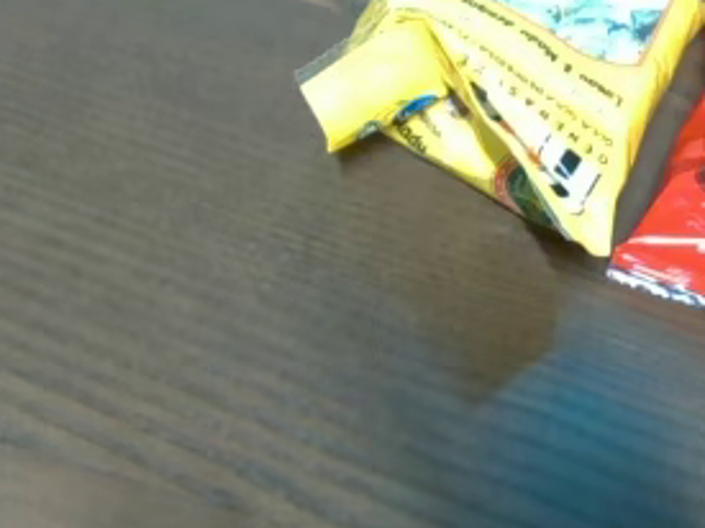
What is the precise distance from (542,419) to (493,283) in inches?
1.69

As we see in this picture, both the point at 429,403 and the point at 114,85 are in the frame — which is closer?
the point at 429,403

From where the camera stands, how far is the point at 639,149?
0.892 feet

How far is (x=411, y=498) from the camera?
19.6 centimetres

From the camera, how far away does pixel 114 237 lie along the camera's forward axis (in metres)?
0.23

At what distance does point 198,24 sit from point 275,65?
0.104 feet

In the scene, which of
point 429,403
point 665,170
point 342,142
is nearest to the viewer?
point 429,403

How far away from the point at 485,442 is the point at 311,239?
0.08 m

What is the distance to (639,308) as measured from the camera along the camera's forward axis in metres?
0.23

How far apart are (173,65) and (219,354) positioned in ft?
0.36

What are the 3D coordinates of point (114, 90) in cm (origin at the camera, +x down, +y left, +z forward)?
(-5.3, 7.4, 26.7)

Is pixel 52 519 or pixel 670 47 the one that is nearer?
pixel 52 519

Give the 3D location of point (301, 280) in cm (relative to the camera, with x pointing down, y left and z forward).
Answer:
(0.5, 1.4, 23.1)

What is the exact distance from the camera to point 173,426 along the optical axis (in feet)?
0.66

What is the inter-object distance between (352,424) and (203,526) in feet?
0.14

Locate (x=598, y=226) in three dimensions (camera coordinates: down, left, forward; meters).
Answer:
(-0.009, -0.064, 0.215)

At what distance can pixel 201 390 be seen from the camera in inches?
8.22

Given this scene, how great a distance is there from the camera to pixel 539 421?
211 mm

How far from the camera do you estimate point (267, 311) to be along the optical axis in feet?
0.74

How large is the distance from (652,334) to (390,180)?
8.9 centimetres

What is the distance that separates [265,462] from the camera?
19.9 centimetres

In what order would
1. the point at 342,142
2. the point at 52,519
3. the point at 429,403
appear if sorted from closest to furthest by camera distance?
the point at 52,519, the point at 429,403, the point at 342,142
